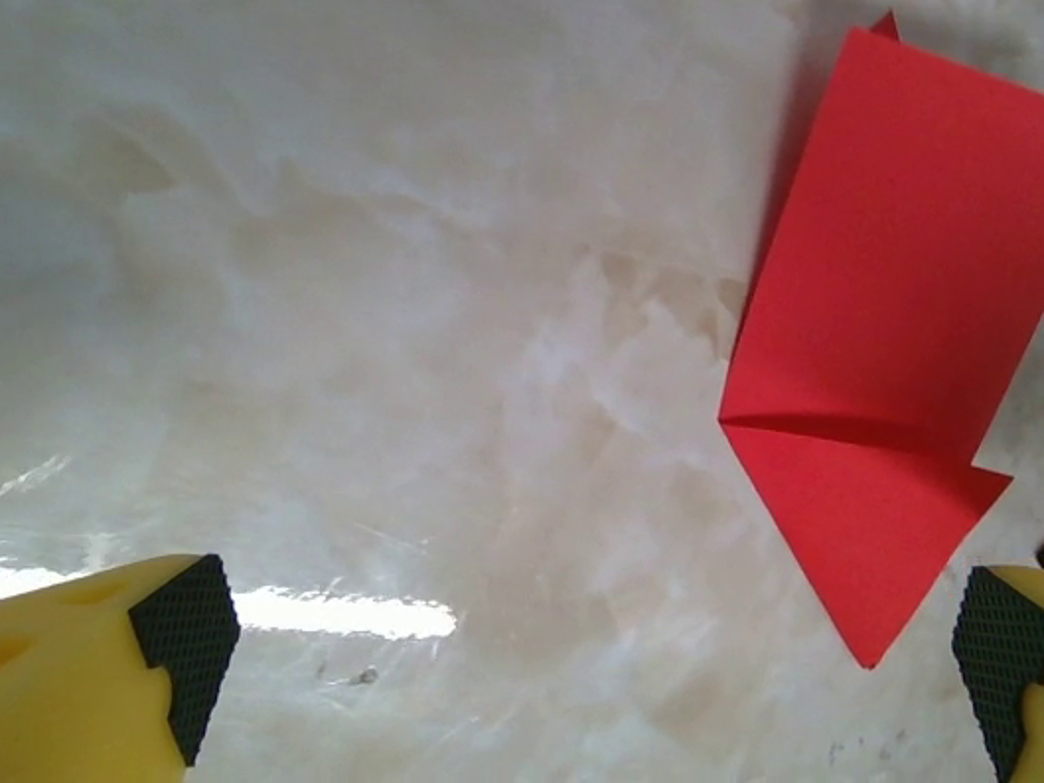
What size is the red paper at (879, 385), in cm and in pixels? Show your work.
Real size: about 15.4 cm
Opposite edges: (813, 583), (985, 75)
Size in pixels = sqrt((985 - 813)^2 + (583 - 75)^2) = 536 px
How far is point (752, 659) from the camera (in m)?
0.24
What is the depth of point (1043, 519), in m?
0.34
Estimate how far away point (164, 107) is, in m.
0.12
